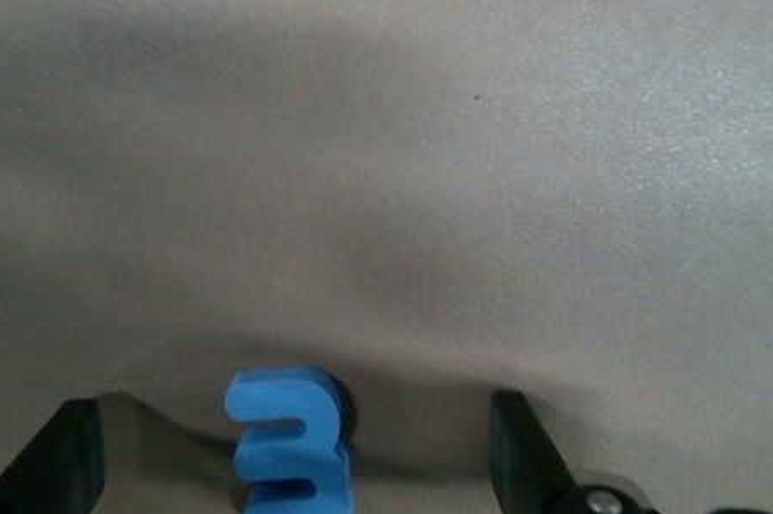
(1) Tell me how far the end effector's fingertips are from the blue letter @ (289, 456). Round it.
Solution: Roughly 1 in.
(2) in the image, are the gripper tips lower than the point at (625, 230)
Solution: Yes.
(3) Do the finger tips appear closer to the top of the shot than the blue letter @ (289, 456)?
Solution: Yes.
